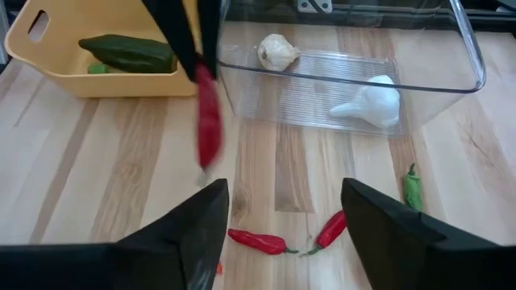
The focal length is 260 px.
Prompt: To aim straight at the red chilli at <269, 244>, how far up or down in the gripper's own frame should the gripper travel? Reply in plain English.
Response: Viewed through the wrist-mounted camera, the red chilli at <269, 244> is displaced vertically from the gripper's boresight by 0.112 m down.

Prompt: Is the gripper going to be short of the red chilli at <269, 244> even after moving 0.074 m in the direction it points?
Response: yes

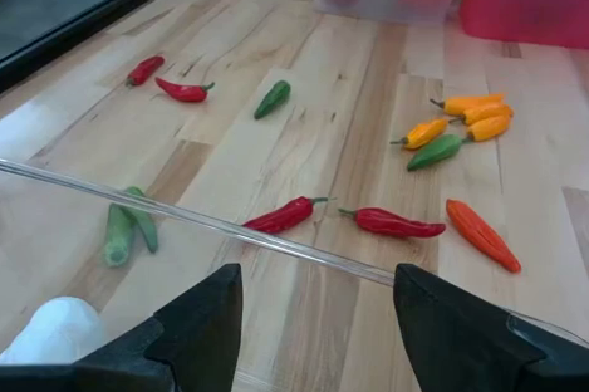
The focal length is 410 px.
Prompt: To aim straight at the orange pepper at <426, 130>, how far up or down in the gripper's own frame should the gripper travel? Reply in plain English.
Response: Viewed through the wrist-mounted camera, the orange pepper at <426, 130> is displaced vertically from the gripper's boresight by 0.007 m up.

Prompt: Is the gripper going to be short of the orange pepper at <426, 130> even after moving 0.1 m in the direction it points?
Response: yes

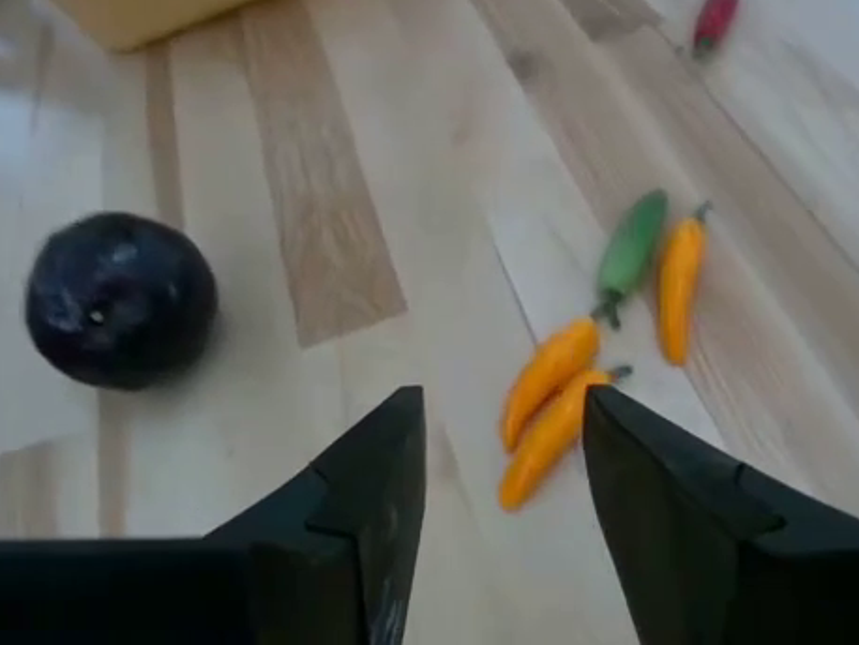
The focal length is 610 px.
Prompt: To aim straight at the yellow bin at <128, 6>, how far up or down in the gripper's own frame should the gripper travel? Reply in plain English.
Response: Viewed through the wrist-mounted camera, the yellow bin is displaced vertically from the gripper's boresight by 0.097 m up.

Prompt: Is the gripper going to be short of the dark purple round even after moving 0.06 m in the direction it points?
Response: yes

